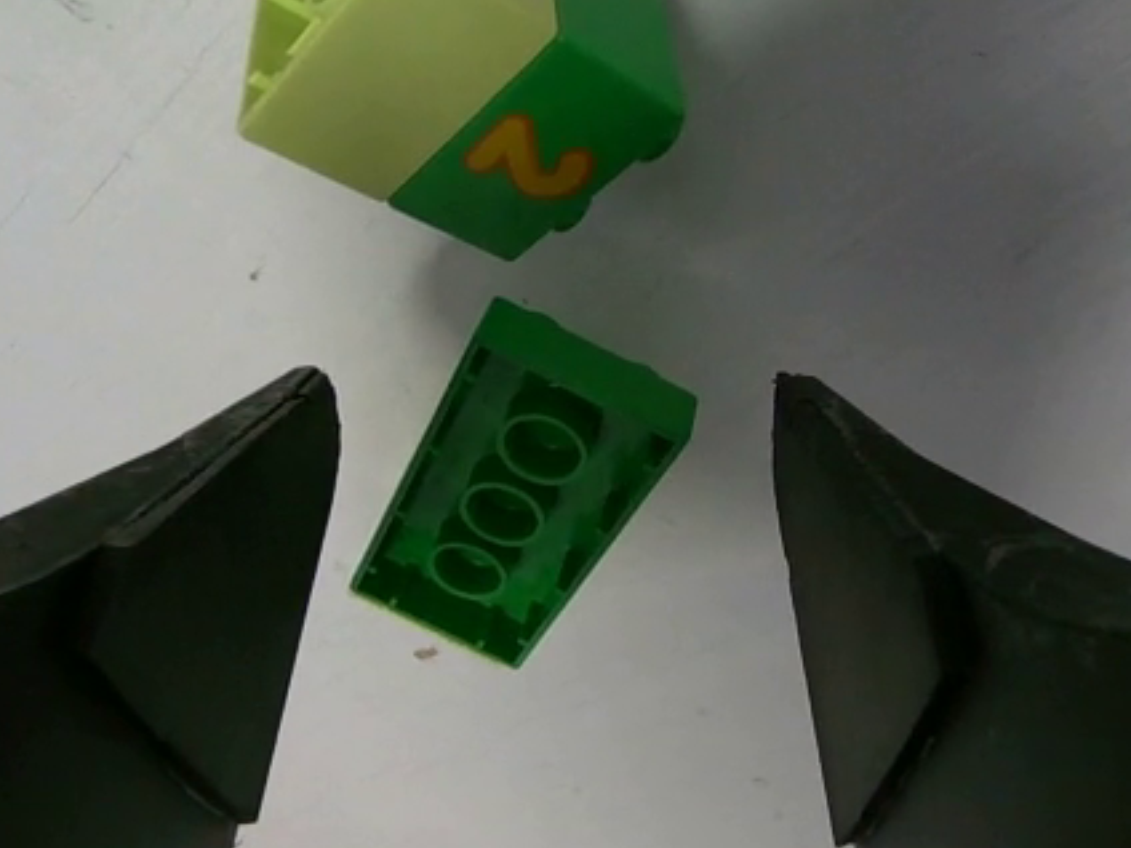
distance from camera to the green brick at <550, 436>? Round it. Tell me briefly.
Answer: Close to 15 centimeters.
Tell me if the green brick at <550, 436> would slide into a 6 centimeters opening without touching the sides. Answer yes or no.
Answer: yes
